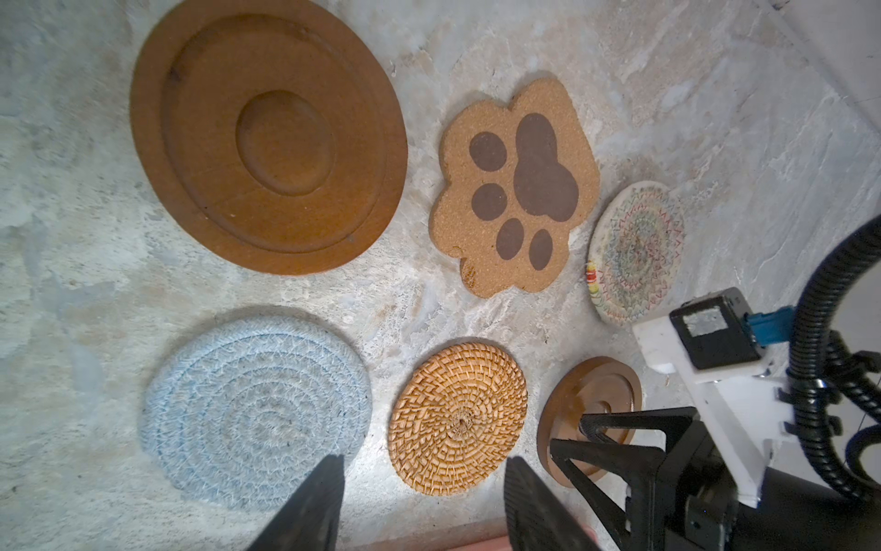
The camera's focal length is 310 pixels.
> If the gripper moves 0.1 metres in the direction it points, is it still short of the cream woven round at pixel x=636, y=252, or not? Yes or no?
yes
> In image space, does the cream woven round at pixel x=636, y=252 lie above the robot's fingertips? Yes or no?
yes
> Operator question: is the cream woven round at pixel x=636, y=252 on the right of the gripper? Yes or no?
yes
